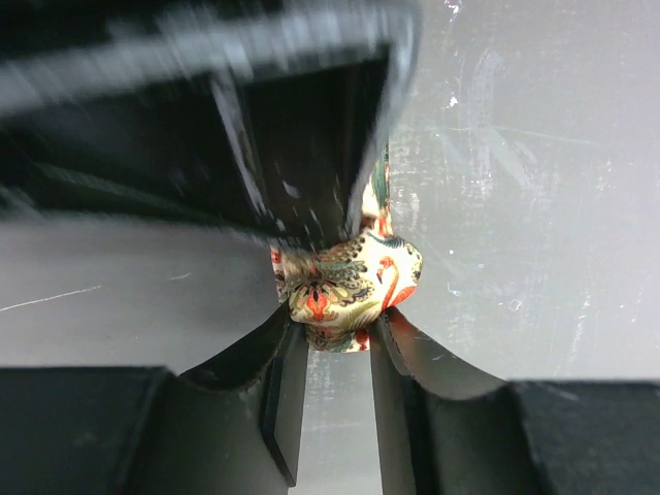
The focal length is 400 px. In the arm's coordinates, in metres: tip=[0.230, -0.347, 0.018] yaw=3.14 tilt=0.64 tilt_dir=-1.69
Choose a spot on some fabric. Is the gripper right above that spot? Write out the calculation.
Fabric: at (340, 288)
Spot straight below the gripper: (337, 299)
Error right in the image ≈ -0.002 m
Error up in the image ≈ 0.016 m
Image right, in the arm's axes = (cos(yaw), sin(yaw)) = (cos(3.14), sin(3.14)) = (-1.000, 0.002)
Image up, in the arm's axes = (-sin(yaw), cos(yaw)) = (-0.002, -1.000)
Move = error right · image right + error up · image up = -0.002 · (-1.000, 0.002) + 0.016 · (-0.002, -1.000) = (0.002, -0.016) m
Target = tip + move = (0.230, -0.347) + (0.002, -0.016) = (0.232, -0.363) m
Distance to move = √(0.002² + (-0.016)²) = 0.016 m
Lined up (within 0.02 m)? 0.016 < 0.02, so yes
